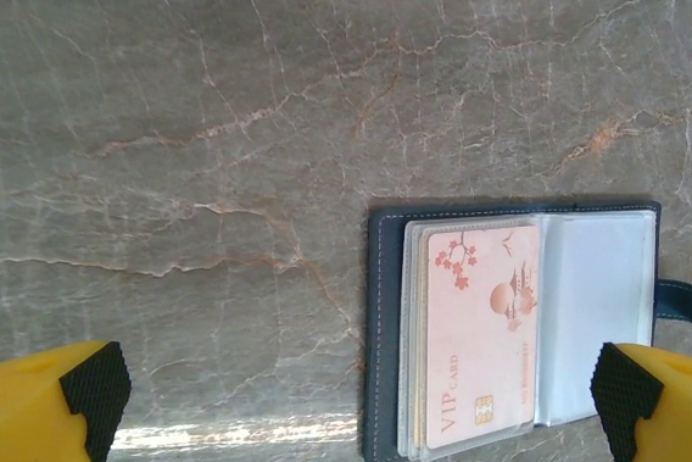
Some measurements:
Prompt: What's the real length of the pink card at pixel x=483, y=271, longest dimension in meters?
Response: ~0.085 metres

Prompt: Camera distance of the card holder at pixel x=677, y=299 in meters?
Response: ~0.240 metres

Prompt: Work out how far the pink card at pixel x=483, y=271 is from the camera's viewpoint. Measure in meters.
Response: ~0.192 metres

